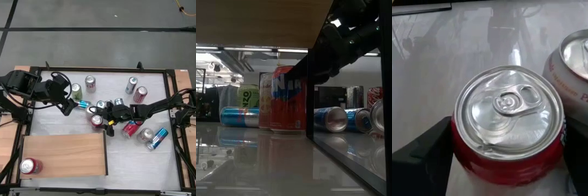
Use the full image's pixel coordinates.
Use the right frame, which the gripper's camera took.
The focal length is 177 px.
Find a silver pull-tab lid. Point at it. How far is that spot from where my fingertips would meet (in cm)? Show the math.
Where the fingertips would meet: at (506, 128), depth ≈ 10.9 cm
Silver pull-tab lid: at (508, 122), depth ≈ 8.3 cm
Forward = object depth - fingertip depth = 8.3 - 10.9 = -2.6 cm
Right of the fingertips ≈ -0.1 cm
Down from the fingertips ≈ -0.7 cm
Straight-line distance = sqrt(forward^2 + right^2 + down^2) = sqrt((-2.6)^2 + (-0.1)^2 + (-0.7)^2) = 2.7 cm
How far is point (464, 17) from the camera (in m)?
0.402
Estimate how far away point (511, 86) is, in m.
0.094
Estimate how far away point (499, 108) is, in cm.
8.6
